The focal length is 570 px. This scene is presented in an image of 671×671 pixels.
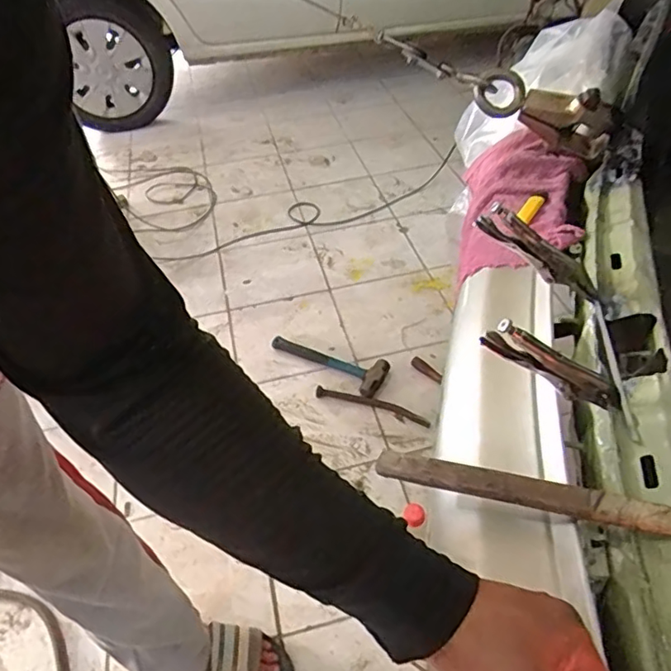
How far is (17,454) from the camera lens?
1.865 ft

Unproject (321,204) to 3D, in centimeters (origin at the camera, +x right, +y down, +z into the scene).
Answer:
(-5.3, -47.8, 207.6)

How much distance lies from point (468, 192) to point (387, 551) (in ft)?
2.45

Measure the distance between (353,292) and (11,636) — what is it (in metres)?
1.16

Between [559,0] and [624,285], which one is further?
[559,0]

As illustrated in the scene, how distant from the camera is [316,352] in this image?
60.53 inches

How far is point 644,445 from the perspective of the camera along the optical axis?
0.46 m

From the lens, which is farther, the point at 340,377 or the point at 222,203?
the point at 222,203

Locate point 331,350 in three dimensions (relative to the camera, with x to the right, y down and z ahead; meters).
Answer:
(-0.010, 0.041, 1.532)

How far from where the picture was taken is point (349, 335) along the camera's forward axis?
158.6cm

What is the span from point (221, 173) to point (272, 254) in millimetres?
646

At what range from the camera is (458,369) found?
2.688 ft

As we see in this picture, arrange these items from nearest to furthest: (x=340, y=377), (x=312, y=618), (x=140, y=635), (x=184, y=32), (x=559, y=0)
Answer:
(x=140, y=635) → (x=312, y=618) → (x=340, y=377) → (x=559, y=0) → (x=184, y=32)

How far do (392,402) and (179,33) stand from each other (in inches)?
81.76

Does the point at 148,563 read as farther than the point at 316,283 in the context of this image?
No

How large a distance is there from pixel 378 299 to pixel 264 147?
1139mm

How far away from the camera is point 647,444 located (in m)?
0.46

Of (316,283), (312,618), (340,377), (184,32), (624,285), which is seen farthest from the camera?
(184,32)

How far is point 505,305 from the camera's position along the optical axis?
2.414 ft

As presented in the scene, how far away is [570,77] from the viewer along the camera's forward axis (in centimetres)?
91.1

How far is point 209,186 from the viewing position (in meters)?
2.23

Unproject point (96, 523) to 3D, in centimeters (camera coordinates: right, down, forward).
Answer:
(-29.2, 23.0, 69.5)

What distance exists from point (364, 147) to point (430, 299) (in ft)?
3.14
